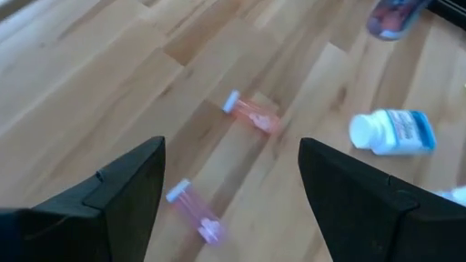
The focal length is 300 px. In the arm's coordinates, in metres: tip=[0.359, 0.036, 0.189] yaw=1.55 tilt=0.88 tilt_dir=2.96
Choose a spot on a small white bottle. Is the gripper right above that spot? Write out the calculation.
Small white bottle: pixel (390, 131)
Going straight down, the gripper lands at: (183, 223)
Gap right in the image ~ 0.226 m
Gap up in the image ~ 0.095 m
Image right, in the arm's axes = (cos(yaw), sin(yaw)) = (cos(1.55), sin(1.55)) = (0.021, 1.000)
Image up, in the arm's axes = (-sin(yaw), cos(yaw)) = (-1.000, 0.021)
Move = gap right * image right + gap up * image up = 0.226 * (0.021, 1.000) + 0.095 * (-1.000, 0.021) = (-0.090, 0.228) m
New position = tip + move = (0.359, 0.036) + (-0.090, 0.228) = (0.269, 0.264) m
Distance to move = sqrt((-0.090)**2 + 0.228**2) = 0.245 m
Lined up (within 0.02 m)? 0.245 >= 0.02, so no
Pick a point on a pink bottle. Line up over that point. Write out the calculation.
Pink bottle: pixel (182, 195)
Going straight down, the gripper lands at: (183, 223)
Gap right in the image ~ -0.003 m
Gap up in the image ~ 0.025 m
Image right, in the arm's axes = (cos(yaw), sin(yaw)) = (cos(1.55), sin(1.55)) = (0.021, 1.000)
Image up, in the arm's axes = (-sin(yaw), cos(yaw)) = (-1.000, 0.021)
Move = gap right * image right + gap up * image up = -0.003 * (0.021, 1.000) + 0.025 * (-1.000, 0.021) = (-0.025, -0.002) m
New position = tip + move = (0.359, 0.036) + (-0.025, -0.002) = (0.334, 0.034) m
Distance to move = sqrt((-0.025)**2 + (-0.002)**2) = 0.025 m
Already lined up (within 0.02 m)? 0.025 >= 0.02, so no
